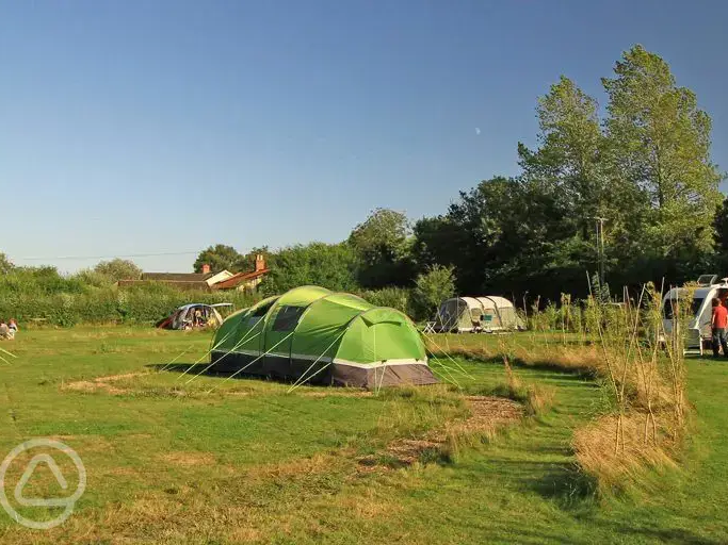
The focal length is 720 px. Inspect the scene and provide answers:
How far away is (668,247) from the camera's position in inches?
1610

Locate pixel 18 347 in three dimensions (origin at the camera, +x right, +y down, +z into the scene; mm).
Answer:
(-12792, 2786, 26979)

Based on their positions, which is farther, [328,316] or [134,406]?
[328,316]

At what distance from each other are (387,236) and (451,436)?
67.9 meters

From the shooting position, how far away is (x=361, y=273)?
61.7m

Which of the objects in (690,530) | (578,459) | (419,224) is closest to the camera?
(690,530)

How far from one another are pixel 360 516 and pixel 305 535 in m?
0.62

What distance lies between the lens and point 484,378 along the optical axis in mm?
16079

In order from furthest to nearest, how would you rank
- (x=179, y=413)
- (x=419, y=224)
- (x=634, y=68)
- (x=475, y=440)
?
(x=419, y=224) → (x=634, y=68) → (x=179, y=413) → (x=475, y=440)

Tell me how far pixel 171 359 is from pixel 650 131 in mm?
32570

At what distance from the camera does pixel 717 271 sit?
35.1m

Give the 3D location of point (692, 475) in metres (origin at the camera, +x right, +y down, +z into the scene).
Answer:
(3.22, 1.99, 6.99)

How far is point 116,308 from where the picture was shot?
44.1 meters

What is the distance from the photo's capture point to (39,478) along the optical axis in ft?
23.6

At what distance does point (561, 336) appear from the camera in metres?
22.8

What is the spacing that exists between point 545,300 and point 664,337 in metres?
37.6

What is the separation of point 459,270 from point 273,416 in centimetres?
4156

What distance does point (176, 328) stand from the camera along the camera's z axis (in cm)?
4024

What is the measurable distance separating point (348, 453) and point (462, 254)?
44683 millimetres

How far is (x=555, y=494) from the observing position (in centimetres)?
639

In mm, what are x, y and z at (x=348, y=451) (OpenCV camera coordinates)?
(-189, 2133, 8546)

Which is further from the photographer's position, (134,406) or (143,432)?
(134,406)

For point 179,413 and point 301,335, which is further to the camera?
point 301,335
